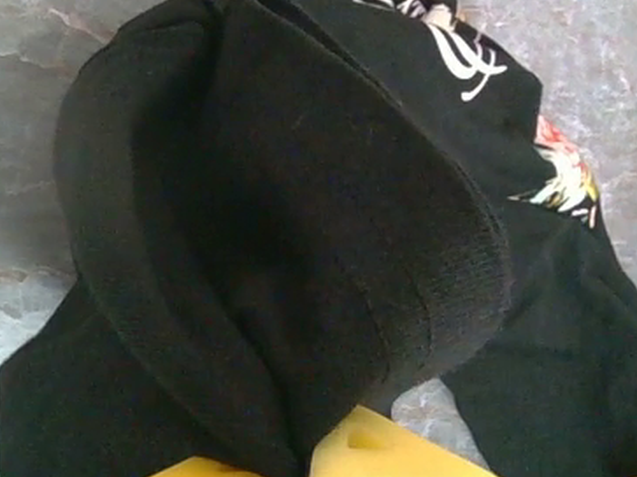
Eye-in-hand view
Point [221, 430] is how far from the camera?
0.084 meters.
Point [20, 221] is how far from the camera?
0.256 meters.
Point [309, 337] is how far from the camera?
0.090 meters.
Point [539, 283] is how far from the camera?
0.411 meters.
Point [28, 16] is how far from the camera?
0.246 meters.
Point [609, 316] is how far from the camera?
0.447 meters.
